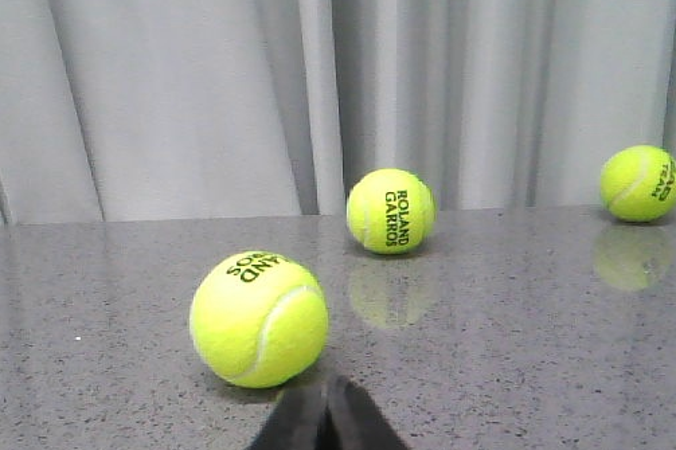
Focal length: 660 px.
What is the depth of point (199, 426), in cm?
30.6
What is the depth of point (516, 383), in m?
0.33
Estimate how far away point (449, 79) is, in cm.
62.8
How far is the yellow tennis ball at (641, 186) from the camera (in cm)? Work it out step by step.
Physical size ≈ 6.4 cm
Edges: (641, 145), (641, 220)
Size in pixels = 220 − 145 = 75 px
Depth = focal length × physical size ÷ size in pixels = 660 × 6.4 ÷ 75 = 56.3 cm
